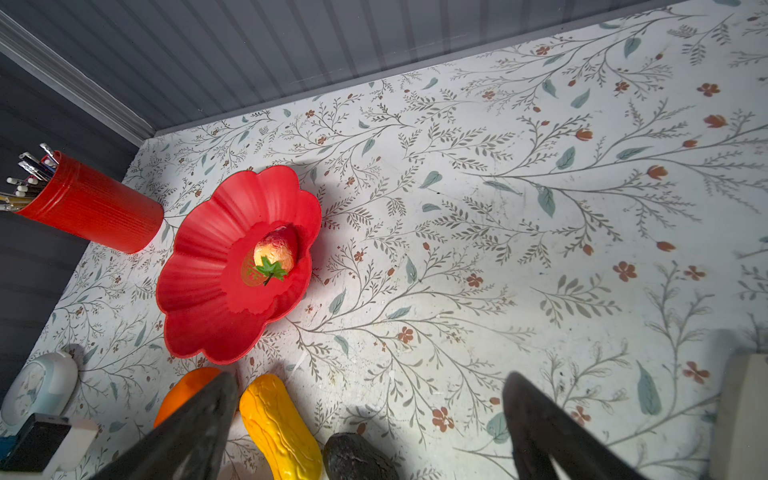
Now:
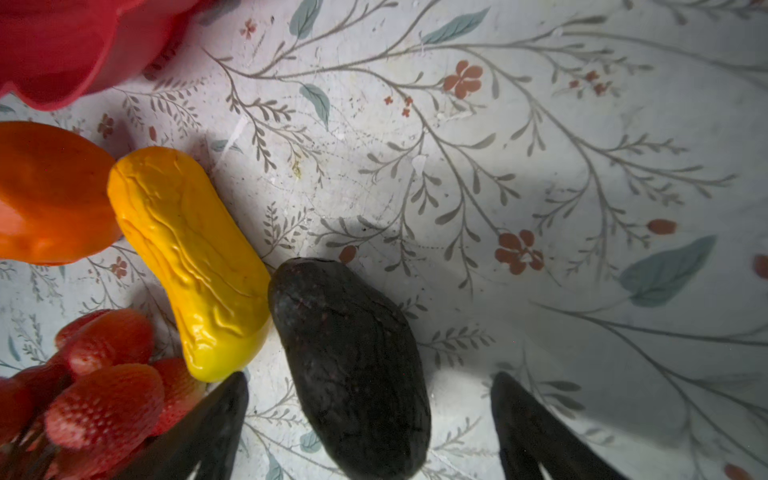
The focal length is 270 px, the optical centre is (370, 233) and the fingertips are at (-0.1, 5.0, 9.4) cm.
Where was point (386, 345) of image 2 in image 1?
[382, 476]
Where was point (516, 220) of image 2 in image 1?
[438, 401]
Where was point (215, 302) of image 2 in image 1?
[297, 464]
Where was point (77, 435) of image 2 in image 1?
out of view
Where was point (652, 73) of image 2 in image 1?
[473, 333]
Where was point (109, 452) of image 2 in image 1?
out of view
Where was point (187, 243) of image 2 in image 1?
[283, 430]
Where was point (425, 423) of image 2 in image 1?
out of view
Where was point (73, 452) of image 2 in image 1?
out of view
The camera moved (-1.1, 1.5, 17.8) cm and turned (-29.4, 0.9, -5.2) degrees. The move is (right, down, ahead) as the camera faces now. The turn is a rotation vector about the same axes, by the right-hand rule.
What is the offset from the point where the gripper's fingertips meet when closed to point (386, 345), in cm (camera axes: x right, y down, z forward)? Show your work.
In image 1: (382, 476)
Lens distortion: small, but non-square pixels can throw off triangulation
Depth ≈ 9.9 cm
Right of the camera ≈ 0.6 cm
Down from the camera ≈ 3.9 cm
Offset = (right, down, depth) − fingertips = (0.6, 3.9, 9.9) − (-0.1, 5.0, 9.4) = (0.7, -1.1, 0.5) cm
Is that point where the fingertips would close? maybe
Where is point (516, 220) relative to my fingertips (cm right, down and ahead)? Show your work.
In image 1: (438, 401)
Lens distortion: small
Without the rotation = (438, 401) rotated by (29.4, -0.9, 5.2) degrees = (416, 249)
Parallax in x = 416 − 516 = -100 px
Pixels from centre = 416 − 370 = 46 px
Depth = (focal length × move right − pixels from centre × move ahead) / parallax = (270 × (-1.1) − 46 × 17.8) / (-100) = (-297 − 818.8) / (-100) = -1115.8 / (-100) = 11.2 cm
Right of the camera = (x − centre x) × depth / focal length = (516 − 370) × 11.2 / 270 = 6.1 cm
Down from the camera = (y − centre y) × depth / focal length = (220 − 233) × 11.2 / 270 = -0.5 cm
Offset = (right, down, depth) − fingertips = (6.1, -0.5, 11.2) − (-0.1, 5.0, 9.4) = (6.2, -5.5, 1.8) cm
Is that point where the fingertips would close? no
